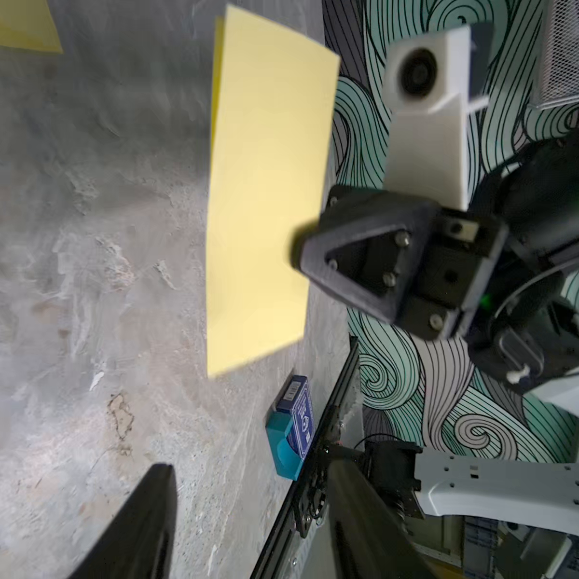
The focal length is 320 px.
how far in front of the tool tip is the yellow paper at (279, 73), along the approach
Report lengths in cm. approx. 8.3 centimetres
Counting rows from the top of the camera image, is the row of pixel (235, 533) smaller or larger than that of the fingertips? larger
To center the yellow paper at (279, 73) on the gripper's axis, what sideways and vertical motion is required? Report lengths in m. right 0.010 metres and up 0.103 metres
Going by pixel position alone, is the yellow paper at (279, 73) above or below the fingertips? above
